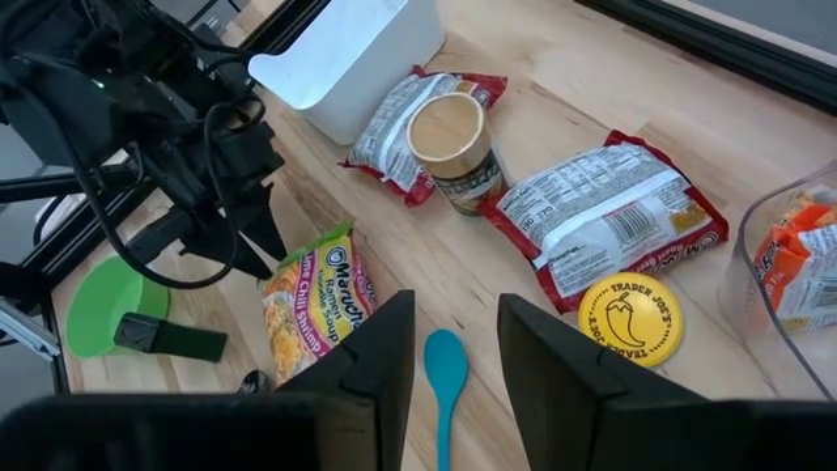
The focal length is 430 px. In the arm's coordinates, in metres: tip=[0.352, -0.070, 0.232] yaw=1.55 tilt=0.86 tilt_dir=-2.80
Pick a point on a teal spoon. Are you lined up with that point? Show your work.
Teal spoon: at (446, 360)
Spot straight below the gripper: (559, 392)
Error right in the picture: about -0.085 m
Error up in the picture: about 0.026 m
Picture right, in the arm's axes = (cos(yaw), sin(yaw)) = (cos(1.55), sin(1.55)) = (0.021, 1.000)
Picture up, in the arm's axes = (-sin(yaw), cos(yaw)) = (-1.000, 0.021)
Move = error right * picture right + error up * picture up = -0.085 * (0.021, 1.000) + 0.026 * (-1.000, 0.021) = (-0.028, -0.084) m
Target = tip + move = (0.352, -0.070) + (-0.028, -0.084) = (0.324, -0.154) m
Length of the move = sqrt((-0.028)^2 + (-0.084)^2) = 0.089 m
Lined up (within 0.02 m)? 0.089 >= 0.02, so no
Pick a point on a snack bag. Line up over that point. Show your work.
Snack bag: at (318, 296)
Spot straight below the gripper: (559, 392)
Error right in the picture: about -0.188 m
Error up in the picture: about 0.080 m
Picture right, in the arm's axes = (cos(yaw), sin(yaw)) = (cos(1.55), sin(1.55)) = (0.021, 1.000)
Picture up, in the arm's axes = (-sin(yaw), cos(yaw)) = (-1.000, 0.021)
Move = error right * picture right + error up * picture up = -0.188 * (0.021, 1.000) + 0.080 * (-1.000, 0.021) = (-0.084, -0.186) m
Target = tip + move = (0.352, -0.070) + (-0.084, -0.186) = (0.268, -0.256) m
Length of the move = sqrt((-0.084)^2 + (-0.186)^2) = 0.204 m
Lined up already (within 0.02 m)? 0.204 >= 0.02, so no
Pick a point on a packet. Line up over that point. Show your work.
Packet: at (608, 215)
Spot straight below the gripper: (559, 392)
Error right in the picture: about 0.053 m
Error up in the picture: about 0.109 m
Picture right, in the arm's axes = (cos(yaw), sin(yaw)) = (cos(1.55), sin(1.55)) = (0.021, 1.000)
Picture up, in the arm's axes = (-sin(yaw), cos(yaw)) = (-1.000, 0.021)
Move = error right * picture right + error up * picture up = 0.053 * (0.021, 1.000) + 0.109 * (-1.000, 0.021) = (-0.108, 0.055) m
Target = tip + move = (0.352, -0.070) + (-0.108, 0.055) = (0.244, -0.015) m
Length of the move = sqrt((-0.108)^2 + 0.055^2) = 0.121 m
Lined up already (within 0.02 m)? 0.121 >= 0.02, so no
